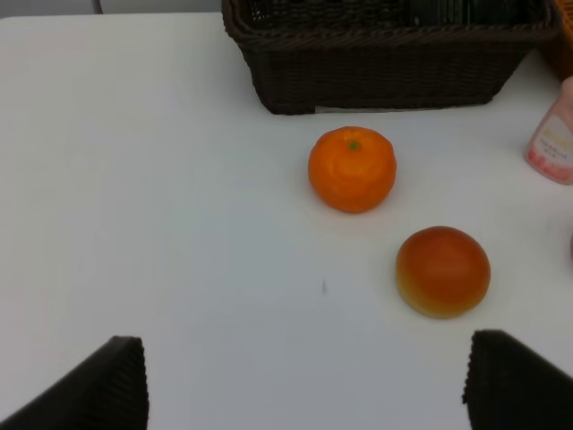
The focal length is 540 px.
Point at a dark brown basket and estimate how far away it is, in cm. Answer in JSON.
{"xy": [346, 54], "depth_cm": 44.2}
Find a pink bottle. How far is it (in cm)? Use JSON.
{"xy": [550, 150], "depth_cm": 44.0}
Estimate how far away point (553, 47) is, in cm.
52.2
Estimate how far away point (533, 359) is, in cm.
10.3
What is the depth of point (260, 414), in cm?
33.9
